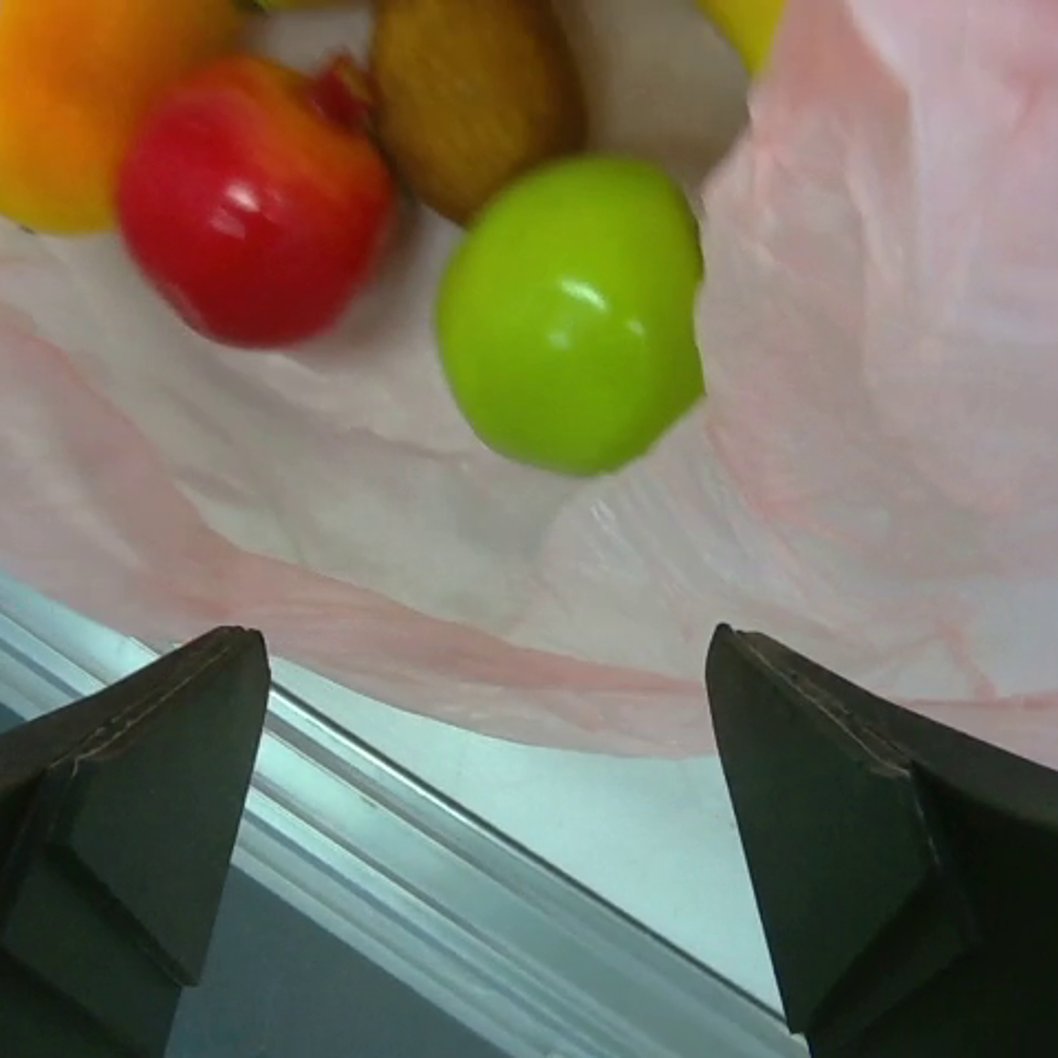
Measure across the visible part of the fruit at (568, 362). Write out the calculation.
True size ≈ 7.5 cm
Edges: (568, 157), (568, 474)
Size in pixels = 474 − 157 = 317 px
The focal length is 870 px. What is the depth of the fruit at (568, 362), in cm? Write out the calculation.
Distance = focal length × true size / size in pixels = 870 × 7.5 / 317 = 20.6 cm
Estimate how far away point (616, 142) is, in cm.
24.4
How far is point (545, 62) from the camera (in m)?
0.22
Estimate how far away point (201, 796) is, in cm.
12.0
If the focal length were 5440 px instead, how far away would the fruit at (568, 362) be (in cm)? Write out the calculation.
Distance = focal length × true size / size in pixels = 5440 × 7.5 / 317 = 128.7 cm
